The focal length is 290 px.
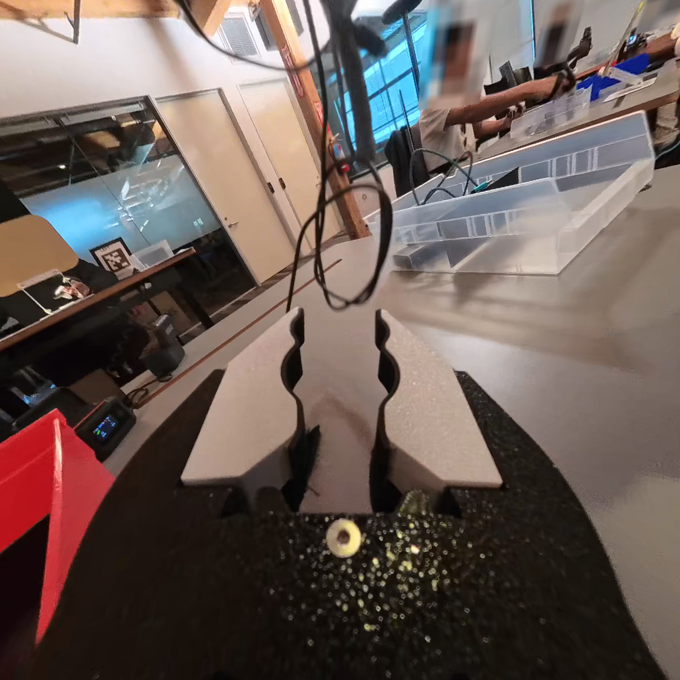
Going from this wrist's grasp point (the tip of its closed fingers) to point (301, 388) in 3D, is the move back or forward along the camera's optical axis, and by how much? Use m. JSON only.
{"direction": "forward", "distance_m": 0.170}

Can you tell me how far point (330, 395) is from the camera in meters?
0.290

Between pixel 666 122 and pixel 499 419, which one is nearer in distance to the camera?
pixel 499 419

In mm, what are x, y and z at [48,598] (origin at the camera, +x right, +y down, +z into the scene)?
(-92, 82, 90)

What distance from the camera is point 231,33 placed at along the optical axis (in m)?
3.721

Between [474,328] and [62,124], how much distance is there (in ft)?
14.434

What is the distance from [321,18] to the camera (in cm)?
284.2

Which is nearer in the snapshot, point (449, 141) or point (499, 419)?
point (499, 419)

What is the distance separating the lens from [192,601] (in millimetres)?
43

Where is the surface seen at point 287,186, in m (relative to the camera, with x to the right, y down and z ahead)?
(-0.844, -2.454, 4.550)

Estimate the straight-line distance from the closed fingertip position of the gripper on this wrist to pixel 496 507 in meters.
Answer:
0.111

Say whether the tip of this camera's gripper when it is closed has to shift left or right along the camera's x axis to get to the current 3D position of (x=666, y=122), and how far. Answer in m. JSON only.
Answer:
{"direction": "right", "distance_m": 2.148}

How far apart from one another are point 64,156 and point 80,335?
280.1cm

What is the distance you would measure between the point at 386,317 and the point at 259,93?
5458mm

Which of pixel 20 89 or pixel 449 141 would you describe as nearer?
pixel 449 141

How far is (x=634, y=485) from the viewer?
5.46 inches

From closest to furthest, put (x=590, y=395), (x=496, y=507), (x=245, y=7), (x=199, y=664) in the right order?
(x=199, y=664)
(x=496, y=507)
(x=590, y=395)
(x=245, y=7)

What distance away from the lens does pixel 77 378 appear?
1607mm

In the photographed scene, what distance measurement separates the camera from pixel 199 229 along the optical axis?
376.1 centimetres

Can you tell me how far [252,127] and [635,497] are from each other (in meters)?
5.194

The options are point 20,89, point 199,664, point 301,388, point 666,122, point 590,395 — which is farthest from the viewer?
point 20,89

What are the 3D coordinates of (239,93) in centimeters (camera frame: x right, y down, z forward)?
(-138.0, -337.4, 390.8)

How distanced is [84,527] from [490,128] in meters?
2.416

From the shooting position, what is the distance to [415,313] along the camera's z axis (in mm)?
360

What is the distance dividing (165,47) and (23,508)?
4966mm

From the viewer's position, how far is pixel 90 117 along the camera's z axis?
296.4cm

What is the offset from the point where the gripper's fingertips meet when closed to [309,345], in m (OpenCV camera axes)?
(-0.044, 0.023, 0.251)
